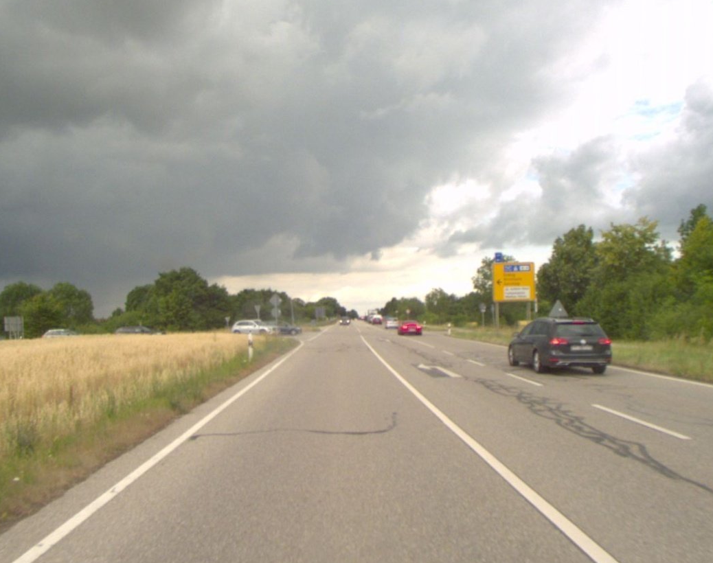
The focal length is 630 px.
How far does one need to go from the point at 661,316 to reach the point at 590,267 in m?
12.9

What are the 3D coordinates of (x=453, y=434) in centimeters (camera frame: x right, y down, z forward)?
(135, 218, 872)

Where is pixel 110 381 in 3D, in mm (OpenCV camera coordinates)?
(-4706, 1914, 11568)

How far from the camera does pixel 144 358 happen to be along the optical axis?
15.9 metres

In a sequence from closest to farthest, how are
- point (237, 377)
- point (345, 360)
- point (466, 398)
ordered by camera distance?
point (466, 398) < point (237, 377) < point (345, 360)

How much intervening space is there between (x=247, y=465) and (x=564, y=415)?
5.82 m

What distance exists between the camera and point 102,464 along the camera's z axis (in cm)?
687

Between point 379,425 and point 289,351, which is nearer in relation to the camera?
point 379,425

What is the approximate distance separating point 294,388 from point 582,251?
122 feet

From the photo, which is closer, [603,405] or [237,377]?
[603,405]

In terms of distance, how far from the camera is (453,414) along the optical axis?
10552mm

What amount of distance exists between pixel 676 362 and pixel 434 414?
1163 cm

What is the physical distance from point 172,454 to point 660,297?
32229 mm

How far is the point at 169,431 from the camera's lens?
29.8ft

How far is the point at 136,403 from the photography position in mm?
10204

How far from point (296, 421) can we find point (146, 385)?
4.05m

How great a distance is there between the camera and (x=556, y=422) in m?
9.79

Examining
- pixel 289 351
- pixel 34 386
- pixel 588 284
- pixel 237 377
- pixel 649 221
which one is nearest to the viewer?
pixel 34 386

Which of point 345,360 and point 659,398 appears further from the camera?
point 345,360

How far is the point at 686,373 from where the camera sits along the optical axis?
15450mm

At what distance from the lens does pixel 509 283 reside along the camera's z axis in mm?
39609

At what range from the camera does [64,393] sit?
9532 millimetres

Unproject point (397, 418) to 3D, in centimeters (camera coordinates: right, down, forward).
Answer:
(66, 229, 1023)
